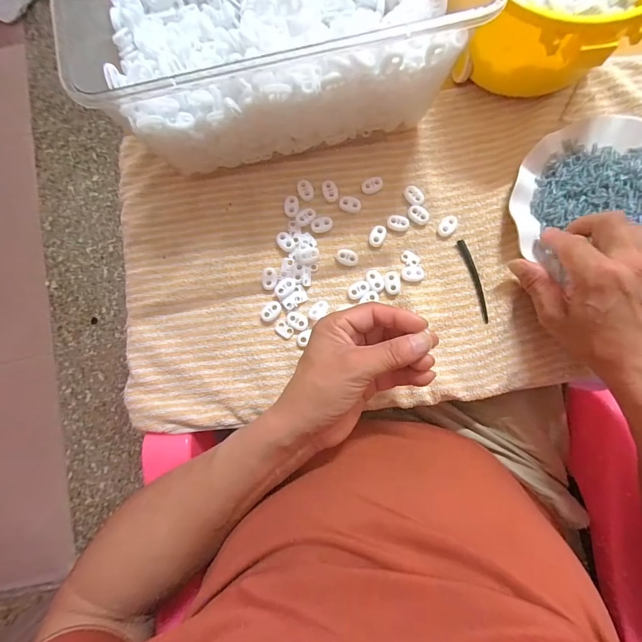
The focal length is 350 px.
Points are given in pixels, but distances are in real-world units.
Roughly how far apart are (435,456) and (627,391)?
0.157 metres

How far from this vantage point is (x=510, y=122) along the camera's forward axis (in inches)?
14.43

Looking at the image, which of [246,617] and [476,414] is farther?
[476,414]

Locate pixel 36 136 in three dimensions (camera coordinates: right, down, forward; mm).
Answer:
(-791, -512, 974)

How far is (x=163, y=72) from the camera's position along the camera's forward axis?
0.284 m

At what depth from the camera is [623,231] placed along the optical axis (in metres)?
0.271

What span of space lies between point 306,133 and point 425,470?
1.038 ft

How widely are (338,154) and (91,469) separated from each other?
2.901ft

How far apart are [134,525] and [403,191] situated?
1.258 ft

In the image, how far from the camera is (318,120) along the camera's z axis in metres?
0.315

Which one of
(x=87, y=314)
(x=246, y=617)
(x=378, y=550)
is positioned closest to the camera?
(x=246, y=617)

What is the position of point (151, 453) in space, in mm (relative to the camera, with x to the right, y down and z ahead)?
(-165, 129, 339)

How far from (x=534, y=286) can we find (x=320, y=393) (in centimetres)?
22.0

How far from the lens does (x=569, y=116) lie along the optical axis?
0.361 metres

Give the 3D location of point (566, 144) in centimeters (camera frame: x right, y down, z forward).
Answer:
(24.3, -17.5, 34.6)

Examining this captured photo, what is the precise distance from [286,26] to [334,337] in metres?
0.258

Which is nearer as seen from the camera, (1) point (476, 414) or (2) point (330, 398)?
(2) point (330, 398)

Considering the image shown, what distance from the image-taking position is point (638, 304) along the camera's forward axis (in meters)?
0.256

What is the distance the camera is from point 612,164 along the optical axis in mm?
339

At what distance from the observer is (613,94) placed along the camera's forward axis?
0.366 metres

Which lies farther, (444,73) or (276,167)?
(276,167)

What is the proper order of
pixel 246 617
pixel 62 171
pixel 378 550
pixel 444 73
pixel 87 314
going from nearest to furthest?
pixel 246 617 → pixel 378 550 → pixel 444 73 → pixel 87 314 → pixel 62 171

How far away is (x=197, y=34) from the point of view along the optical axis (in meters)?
0.308
